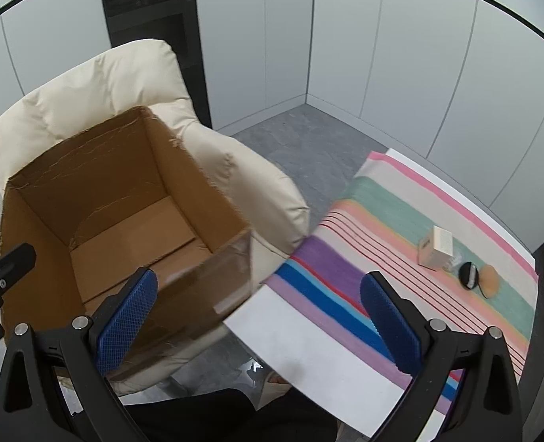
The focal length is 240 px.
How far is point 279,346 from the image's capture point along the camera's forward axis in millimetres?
294

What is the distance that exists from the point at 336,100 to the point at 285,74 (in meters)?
0.36

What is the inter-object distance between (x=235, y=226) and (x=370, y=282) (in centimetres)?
14.5

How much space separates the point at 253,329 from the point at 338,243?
18.8 centimetres

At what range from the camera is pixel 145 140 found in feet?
1.20

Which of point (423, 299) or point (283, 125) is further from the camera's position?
point (283, 125)

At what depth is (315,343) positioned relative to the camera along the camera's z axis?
296 millimetres

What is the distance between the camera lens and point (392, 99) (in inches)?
42.42

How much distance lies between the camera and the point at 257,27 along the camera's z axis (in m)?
0.91

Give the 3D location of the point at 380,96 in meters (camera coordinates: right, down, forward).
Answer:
(0.608, -0.665, 1.123)

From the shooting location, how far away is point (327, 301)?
330 mm

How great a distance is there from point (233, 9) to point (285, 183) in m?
0.97

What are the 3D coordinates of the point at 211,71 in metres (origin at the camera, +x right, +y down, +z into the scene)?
(-0.270, -0.684, 0.943)

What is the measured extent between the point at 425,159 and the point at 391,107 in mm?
344

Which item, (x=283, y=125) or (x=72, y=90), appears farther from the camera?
(x=283, y=125)

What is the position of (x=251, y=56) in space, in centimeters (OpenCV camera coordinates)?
(-9.1, -82.3, 102.5)

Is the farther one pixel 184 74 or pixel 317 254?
pixel 184 74

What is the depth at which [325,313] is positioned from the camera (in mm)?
320

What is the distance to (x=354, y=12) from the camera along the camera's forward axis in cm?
87.2

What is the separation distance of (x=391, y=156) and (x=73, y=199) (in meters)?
0.69

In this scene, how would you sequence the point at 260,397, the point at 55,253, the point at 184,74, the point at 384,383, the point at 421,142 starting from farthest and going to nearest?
the point at 421,142
the point at 184,74
the point at 260,397
the point at 55,253
the point at 384,383

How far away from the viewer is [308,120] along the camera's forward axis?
1420 mm

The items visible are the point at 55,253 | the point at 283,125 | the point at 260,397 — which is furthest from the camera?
the point at 283,125
